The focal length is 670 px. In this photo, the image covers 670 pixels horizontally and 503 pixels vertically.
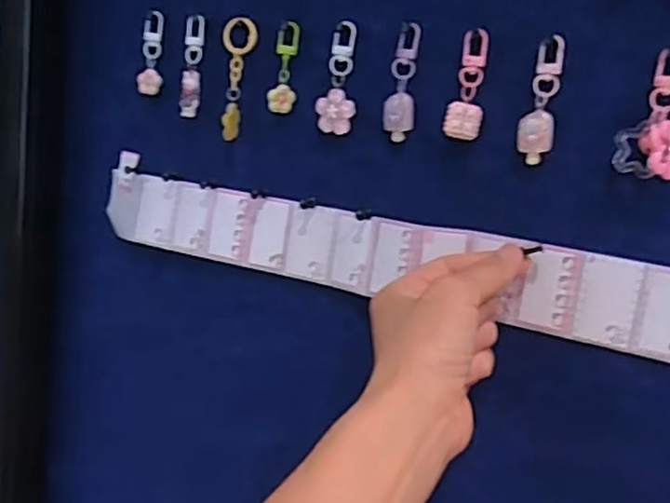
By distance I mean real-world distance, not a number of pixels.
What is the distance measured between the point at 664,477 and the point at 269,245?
28.0 cm

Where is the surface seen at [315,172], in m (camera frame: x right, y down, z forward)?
(-0.013, -0.052, 0.446)

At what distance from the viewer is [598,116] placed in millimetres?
365

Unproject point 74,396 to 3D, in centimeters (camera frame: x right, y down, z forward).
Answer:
(-22.1, 12.3, 57.0)

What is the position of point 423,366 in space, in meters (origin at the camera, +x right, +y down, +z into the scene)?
(0.042, 0.054, 0.317)

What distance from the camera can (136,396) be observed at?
0.54 meters

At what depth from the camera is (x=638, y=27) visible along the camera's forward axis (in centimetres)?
35.1

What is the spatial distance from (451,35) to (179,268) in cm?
26.0

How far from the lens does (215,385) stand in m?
0.50

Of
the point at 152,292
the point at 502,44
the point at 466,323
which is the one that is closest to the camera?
the point at 466,323

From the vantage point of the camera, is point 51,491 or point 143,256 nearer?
point 143,256

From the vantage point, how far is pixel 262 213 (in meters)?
0.47

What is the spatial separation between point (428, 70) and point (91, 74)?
27.9 centimetres

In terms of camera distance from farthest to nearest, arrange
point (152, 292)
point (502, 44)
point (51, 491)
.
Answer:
1. point (51, 491)
2. point (152, 292)
3. point (502, 44)

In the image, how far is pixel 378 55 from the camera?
41.3cm

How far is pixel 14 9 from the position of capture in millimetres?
490

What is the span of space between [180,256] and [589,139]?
298mm

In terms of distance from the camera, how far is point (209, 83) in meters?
0.47

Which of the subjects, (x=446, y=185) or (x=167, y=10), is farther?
(x=167, y=10)

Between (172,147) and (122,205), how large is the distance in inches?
2.53

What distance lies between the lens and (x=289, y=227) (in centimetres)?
46.1

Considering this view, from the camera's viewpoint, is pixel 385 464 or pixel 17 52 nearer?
pixel 385 464

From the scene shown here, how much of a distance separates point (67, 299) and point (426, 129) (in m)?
0.34
